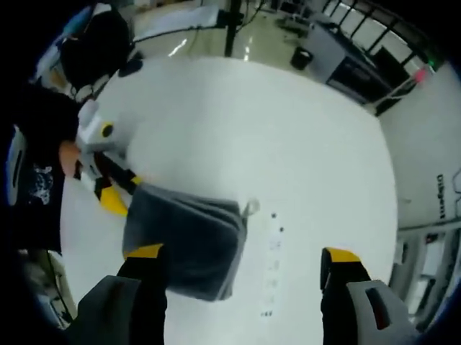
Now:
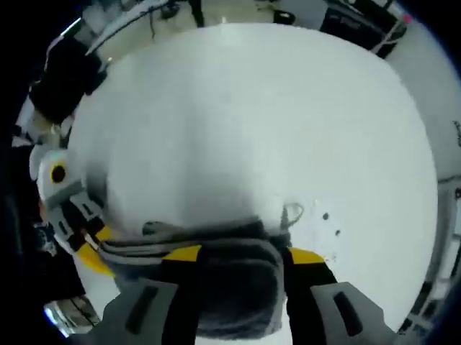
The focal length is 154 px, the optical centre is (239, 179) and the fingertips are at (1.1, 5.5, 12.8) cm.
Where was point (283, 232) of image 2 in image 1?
[245, 217]
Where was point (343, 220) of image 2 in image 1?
[291, 224]
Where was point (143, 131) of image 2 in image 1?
[162, 122]
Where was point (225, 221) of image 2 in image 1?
[206, 199]
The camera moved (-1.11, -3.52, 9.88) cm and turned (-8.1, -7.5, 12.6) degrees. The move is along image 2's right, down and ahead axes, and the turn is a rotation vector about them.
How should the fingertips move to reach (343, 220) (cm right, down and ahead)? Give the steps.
In image 1: (291, 224)
Lens distortion: too large to triangulate
Depth ≈ 17.8 cm
Right of the camera ≈ 14.9 cm
Down from the camera ≈ 5.9 cm
Offset = (right, down, depth) - fingertips = (14.9, 5.9, 17.8) - (1.1, 5.5, 12.8) = (13.8, 0.4, 5.0) cm
Is that point where the fingertips would close? no
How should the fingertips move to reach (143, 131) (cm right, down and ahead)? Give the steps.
In image 1: (162, 122)
Lens distortion: large, but it mostly cancels out here
Corrected for the turn = (162, 122) rotated by (8.1, 7.5, -12.6) degrees = (170, 117)
Shift in x = 170 - 143 = 27 px
Pixels from centre = 170 - 239 = -69 px
Depth = (focal length * move right - pixels from centre * move ahead) / shift = (154 * (-1.11) - (-69) * 9.88) / 27 = (-170.94 - (-681.72)) / 27 = 510.78 / 27 = 18.9 cm
Right of the camera ≈ -14.3 cm
Down from the camera ≈ -7.3 cm
Offset = (right, down, depth) - fingertips = (-14.3, -7.3, 18.9) - (1.1, 5.5, 12.8) = (-15.4, -12.8, 6.1) cm
Is that point where the fingertips would close? no
